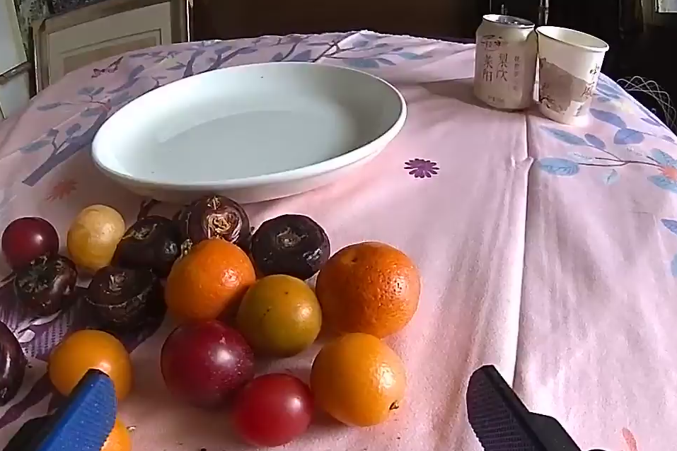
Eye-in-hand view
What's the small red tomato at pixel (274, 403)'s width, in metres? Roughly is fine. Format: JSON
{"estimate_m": 0.03}
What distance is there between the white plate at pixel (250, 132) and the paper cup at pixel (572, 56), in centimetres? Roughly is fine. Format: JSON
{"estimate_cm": 30}
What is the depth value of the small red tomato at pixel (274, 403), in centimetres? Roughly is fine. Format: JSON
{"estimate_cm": 15}
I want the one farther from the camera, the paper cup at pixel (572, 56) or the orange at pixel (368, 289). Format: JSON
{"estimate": "paper cup"}
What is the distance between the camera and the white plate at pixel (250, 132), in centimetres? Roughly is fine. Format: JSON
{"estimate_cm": 37}
